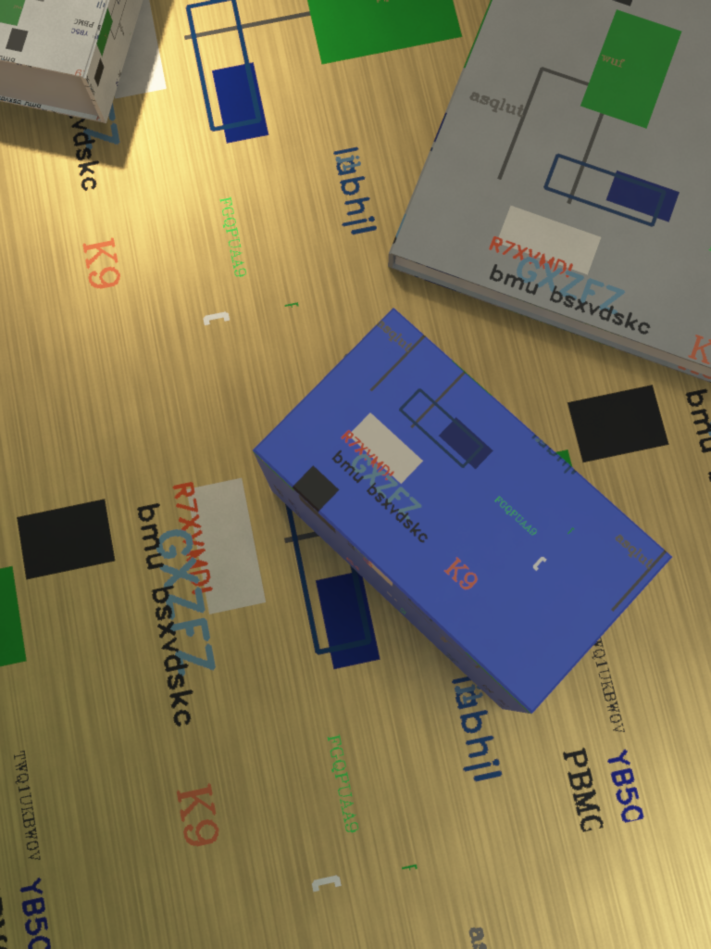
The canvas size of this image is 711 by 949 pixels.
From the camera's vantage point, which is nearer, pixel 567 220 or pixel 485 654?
pixel 485 654

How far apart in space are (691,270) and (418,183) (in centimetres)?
11.5

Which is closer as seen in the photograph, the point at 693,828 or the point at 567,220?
the point at 693,828

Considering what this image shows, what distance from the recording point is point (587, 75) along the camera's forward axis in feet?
1.467

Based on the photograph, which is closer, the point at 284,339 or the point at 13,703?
the point at 13,703

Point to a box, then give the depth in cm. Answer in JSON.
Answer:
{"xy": [458, 513], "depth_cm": 34.9}

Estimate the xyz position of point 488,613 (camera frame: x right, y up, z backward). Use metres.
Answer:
(0.043, -0.045, -0.343)

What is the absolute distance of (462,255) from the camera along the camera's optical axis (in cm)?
43.2

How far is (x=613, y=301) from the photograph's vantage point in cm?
42.8

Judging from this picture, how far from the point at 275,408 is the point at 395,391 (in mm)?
91

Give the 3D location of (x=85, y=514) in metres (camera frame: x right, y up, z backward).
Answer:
(-0.108, -0.016, -0.429)

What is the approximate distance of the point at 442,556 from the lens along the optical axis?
34.7 cm

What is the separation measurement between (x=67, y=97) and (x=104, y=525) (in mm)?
182

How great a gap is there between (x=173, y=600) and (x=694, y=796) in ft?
0.701

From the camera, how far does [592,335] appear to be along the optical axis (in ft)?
1.444

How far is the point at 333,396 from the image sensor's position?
0.358 metres

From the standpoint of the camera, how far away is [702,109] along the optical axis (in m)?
0.444

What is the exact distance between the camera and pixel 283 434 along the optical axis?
35.5cm
